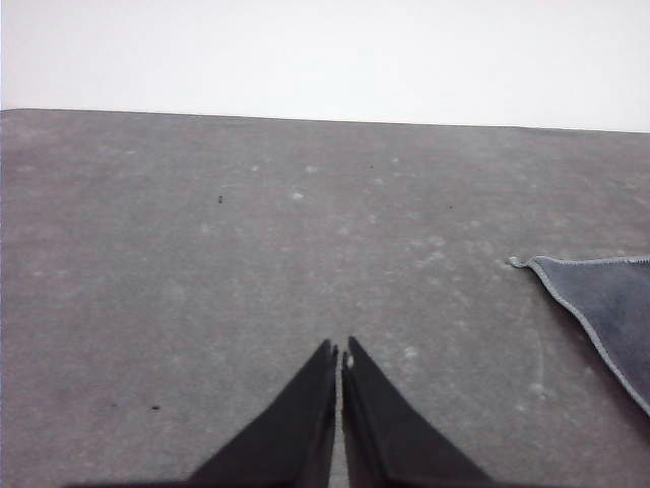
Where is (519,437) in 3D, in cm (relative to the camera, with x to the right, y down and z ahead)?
(9.7, 10.4, 24.9)

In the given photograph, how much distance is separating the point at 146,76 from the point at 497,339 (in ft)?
1.915

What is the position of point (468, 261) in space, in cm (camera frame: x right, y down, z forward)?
(11.2, 1.6, 39.5)

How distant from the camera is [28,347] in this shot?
0.913ft

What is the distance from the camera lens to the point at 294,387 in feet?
0.319

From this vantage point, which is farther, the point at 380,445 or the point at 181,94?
the point at 181,94

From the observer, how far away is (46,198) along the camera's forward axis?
0.435 m

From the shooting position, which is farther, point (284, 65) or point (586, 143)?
point (586, 143)

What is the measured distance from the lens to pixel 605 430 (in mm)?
257

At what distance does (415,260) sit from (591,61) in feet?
1.743

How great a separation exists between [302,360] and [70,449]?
0.414 feet

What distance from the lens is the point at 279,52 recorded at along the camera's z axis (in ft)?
2.132

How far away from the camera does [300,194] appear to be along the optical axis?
1.586ft

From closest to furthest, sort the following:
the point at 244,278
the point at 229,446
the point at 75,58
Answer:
the point at 229,446, the point at 244,278, the point at 75,58

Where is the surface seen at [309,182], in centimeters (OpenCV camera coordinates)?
(-3.2, -6.8, 51.1)

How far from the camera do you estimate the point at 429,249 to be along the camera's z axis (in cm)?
40.7

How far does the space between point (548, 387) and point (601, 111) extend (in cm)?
62.9

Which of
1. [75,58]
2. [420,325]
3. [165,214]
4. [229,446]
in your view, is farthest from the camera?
[75,58]

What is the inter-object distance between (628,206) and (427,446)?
54.1 centimetres

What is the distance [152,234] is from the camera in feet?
1.300

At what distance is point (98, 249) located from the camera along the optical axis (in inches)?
14.58

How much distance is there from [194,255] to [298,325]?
11.7 centimetres

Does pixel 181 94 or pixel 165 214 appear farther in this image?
pixel 181 94
